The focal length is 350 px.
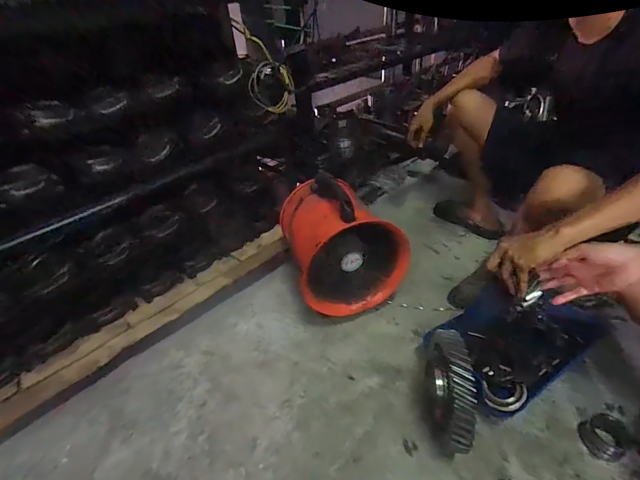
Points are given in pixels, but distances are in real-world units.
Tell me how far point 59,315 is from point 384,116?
144.6cm

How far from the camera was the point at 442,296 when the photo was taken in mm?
1046

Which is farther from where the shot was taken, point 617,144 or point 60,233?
point 617,144

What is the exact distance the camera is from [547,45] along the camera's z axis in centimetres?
97.8

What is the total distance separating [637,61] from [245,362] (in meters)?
1.244

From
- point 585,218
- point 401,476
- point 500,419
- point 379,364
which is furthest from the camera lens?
point 379,364

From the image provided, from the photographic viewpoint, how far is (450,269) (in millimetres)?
1132

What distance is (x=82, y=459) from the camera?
76.9 cm

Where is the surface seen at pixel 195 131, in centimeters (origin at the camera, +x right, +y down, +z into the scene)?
(-33.3, -29.2, 92.9)

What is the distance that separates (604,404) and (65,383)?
126.3 cm

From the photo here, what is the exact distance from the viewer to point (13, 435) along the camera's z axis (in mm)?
813

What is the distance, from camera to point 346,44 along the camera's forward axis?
4.467 feet

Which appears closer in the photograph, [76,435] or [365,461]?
[365,461]

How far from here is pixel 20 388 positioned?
81.6cm

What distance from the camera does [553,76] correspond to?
0.990m

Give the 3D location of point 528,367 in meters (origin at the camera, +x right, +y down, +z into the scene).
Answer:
(0.500, 0.306, 0.829)

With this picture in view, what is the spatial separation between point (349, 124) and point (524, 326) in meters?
0.895

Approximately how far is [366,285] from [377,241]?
131mm

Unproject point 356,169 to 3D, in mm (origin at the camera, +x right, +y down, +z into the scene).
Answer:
(149, -288, 1414)

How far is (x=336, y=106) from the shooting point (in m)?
1.481

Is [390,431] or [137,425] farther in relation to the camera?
[137,425]

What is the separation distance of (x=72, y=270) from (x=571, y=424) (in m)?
1.177

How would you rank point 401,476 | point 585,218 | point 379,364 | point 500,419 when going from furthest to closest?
point 379,364
point 500,419
point 401,476
point 585,218
